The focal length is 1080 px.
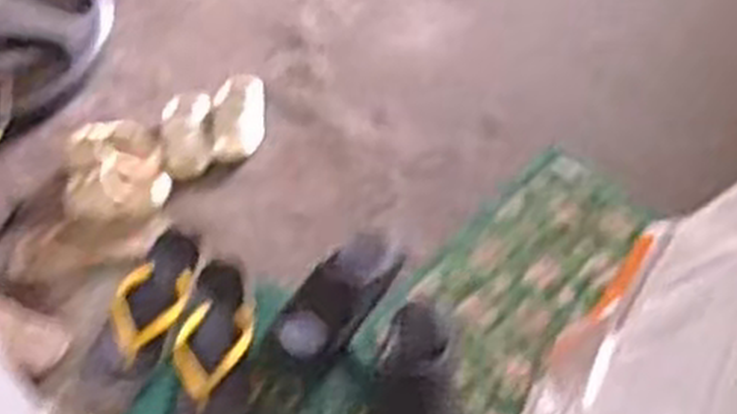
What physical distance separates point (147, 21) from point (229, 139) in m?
0.356

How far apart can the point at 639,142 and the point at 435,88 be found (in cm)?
35.0

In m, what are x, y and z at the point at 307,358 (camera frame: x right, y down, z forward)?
(-0.089, 0.222, 1.567)

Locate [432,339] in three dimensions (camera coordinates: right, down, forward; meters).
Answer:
(0.087, 0.183, 1.501)

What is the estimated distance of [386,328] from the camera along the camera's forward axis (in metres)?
1.581

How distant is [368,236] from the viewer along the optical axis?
1706 millimetres

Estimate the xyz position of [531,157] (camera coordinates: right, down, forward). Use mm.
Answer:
(267, -81, 1795)

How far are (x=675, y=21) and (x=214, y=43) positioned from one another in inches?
31.67

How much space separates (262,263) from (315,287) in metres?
0.195

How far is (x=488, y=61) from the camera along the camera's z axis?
184.5 cm

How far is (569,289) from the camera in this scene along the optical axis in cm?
163.7

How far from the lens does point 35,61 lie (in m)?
1.867

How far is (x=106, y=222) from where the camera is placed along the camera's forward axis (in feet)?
5.625

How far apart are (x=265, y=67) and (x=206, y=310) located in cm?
53.0

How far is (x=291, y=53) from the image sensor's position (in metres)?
1.968

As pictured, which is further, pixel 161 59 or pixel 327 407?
pixel 161 59

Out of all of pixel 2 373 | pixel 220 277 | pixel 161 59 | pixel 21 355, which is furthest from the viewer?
pixel 161 59

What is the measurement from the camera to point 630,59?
1822mm

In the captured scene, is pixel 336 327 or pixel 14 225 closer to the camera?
pixel 336 327

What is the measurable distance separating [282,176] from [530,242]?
1.434 feet

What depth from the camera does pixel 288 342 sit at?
1.568 m

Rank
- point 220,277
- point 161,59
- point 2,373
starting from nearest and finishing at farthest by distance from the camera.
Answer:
point 2,373 → point 220,277 → point 161,59

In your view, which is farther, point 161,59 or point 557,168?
point 161,59
